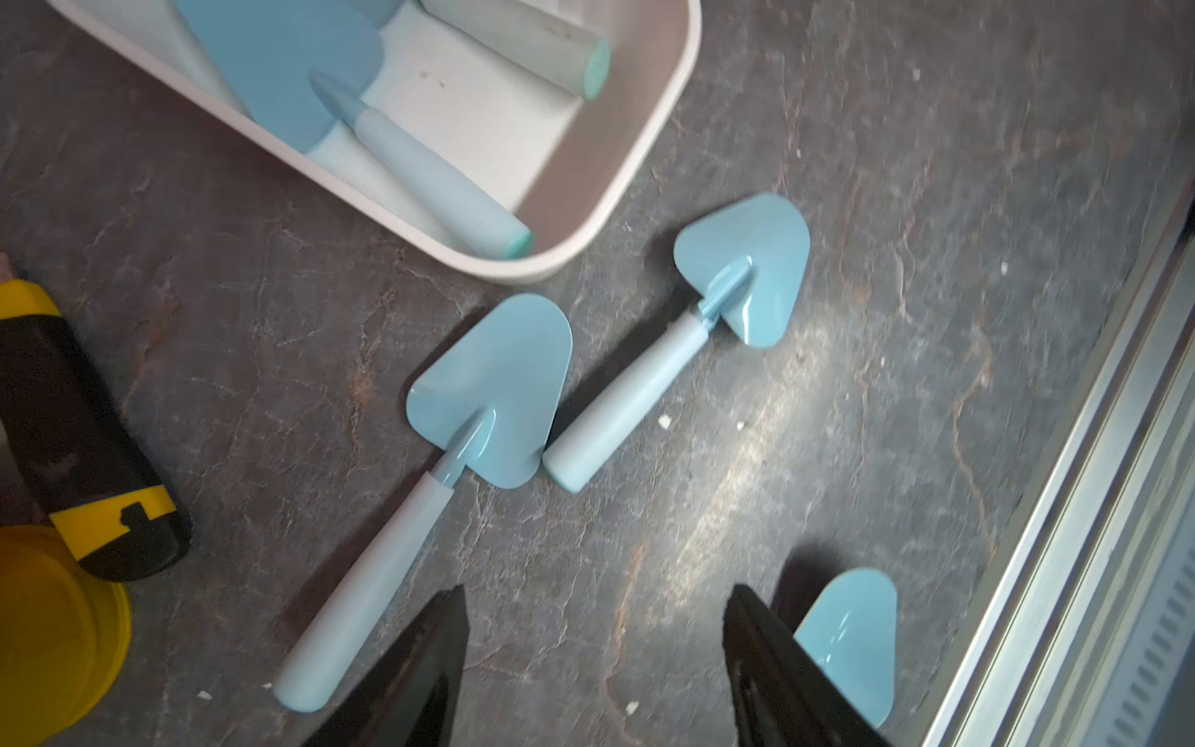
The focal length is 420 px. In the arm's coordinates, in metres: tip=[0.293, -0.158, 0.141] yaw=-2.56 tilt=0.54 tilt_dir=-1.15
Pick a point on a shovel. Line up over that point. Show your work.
Shovel: at (483, 400)
Spot straight below the gripper: (571, 495)
Gap right in the image: about -0.045 m
Gap up in the image: about 0.044 m
Image right, in the arm's axes = (cos(yaw), sin(yaw)) = (cos(-2.56), sin(-2.56)) = (-0.836, -0.549)
Image up, in the arm's axes = (-sin(yaw), cos(yaw)) = (0.549, -0.836)
Move = gap right * image right + gap up * image up = -0.045 * (-0.836, -0.549) + 0.044 * (0.549, -0.836) = (0.062, -0.012) m
New position = tip + move = (0.293, -0.158) + (0.062, -0.012) = (0.355, -0.170) m
Length of the move = sqrt(0.062^2 + (-0.012)^2) = 0.063 m
Already lined up (within 0.02 m)? 0.063 >= 0.02, so no
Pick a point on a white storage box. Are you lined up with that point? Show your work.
White storage box: at (549, 151)
Spot straight below the gripper: (571, 495)
Gap right in the image: about -0.012 m
Gap up in the image: about 0.172 m
Image right, in the arm's axes = (cos(yaw), sin(yaw)) = (cos(-2.56), sin(-2.56)) = (-0.836, -0.549)
Image up, in the arm's axes = (-sin(yaw), cos(yaw)) = (0.549, -0.836)
Move = gap right * image right + gap up * image up = -0.012 * (-0.836, -0.549) + 0.172 * (0.549, -0.836) = (0.104, -0.137) m
New position = tip + move = (0.293, -0.158) + (0.104, -0.137) = (0.397, -0.295) m
Length of the move = sqrt(0.104^2 + (-0.137)^2) = 0.172 m
Lined up (within 0.02 m)? 0.172 >= 0.02, so no
